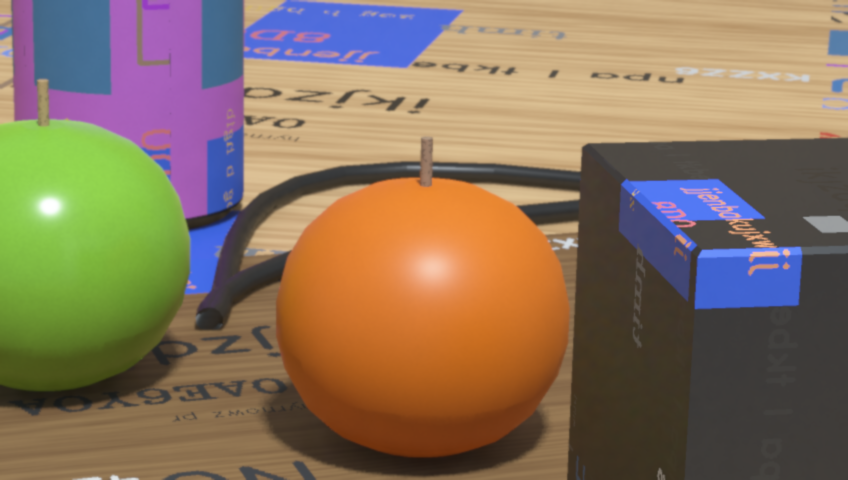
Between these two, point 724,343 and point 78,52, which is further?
point 78,52

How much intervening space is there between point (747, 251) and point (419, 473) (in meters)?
0.185

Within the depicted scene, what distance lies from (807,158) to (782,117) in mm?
462

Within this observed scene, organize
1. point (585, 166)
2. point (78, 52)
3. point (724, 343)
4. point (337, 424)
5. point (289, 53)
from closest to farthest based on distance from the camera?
point (724, 343) → point (585, 166) → point (337, 424) → point (78, 52) → point (289, 53)

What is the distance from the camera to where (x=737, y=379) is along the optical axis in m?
0.301

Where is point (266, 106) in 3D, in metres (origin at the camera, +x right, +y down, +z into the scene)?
(-0.056, -0.047, 0.799)

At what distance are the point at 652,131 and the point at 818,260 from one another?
48.0 centimetres

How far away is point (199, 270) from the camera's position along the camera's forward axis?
605mm

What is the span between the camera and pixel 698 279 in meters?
0.296

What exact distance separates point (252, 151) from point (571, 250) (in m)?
0.145

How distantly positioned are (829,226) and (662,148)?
47 millimetres

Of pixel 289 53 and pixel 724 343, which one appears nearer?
pixel 724 343

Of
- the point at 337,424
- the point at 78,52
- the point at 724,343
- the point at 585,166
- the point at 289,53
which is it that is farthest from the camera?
the point at 289,53

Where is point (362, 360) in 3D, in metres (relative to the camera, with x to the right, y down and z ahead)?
(-0.012, 0.024, 0.452)

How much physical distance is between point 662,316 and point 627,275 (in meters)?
0.018

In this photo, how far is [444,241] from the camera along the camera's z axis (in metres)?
0.453

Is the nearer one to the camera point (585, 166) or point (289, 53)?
point (585, 166)

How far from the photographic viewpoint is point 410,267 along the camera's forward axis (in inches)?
17.72

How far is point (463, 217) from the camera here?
45.9 centimetres

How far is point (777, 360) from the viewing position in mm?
301

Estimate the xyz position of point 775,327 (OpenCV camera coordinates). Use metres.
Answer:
(0.047, 0.012, 0.300)

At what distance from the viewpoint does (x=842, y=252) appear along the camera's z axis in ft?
0.981

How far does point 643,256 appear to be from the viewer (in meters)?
0.320
